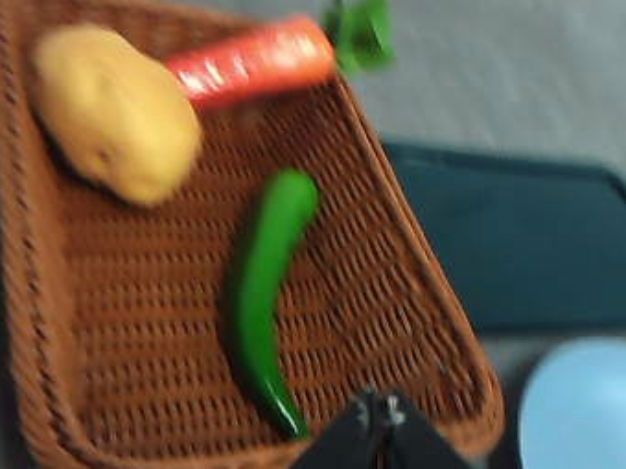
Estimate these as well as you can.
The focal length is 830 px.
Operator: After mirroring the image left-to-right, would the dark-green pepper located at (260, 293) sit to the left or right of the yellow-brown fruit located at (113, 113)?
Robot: left
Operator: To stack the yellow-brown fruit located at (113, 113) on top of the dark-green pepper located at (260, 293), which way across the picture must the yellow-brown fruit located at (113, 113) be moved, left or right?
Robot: right
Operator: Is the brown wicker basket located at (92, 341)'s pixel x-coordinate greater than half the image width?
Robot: no
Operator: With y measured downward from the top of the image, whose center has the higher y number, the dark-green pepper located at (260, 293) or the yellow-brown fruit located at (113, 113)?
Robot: the dark-green pepper
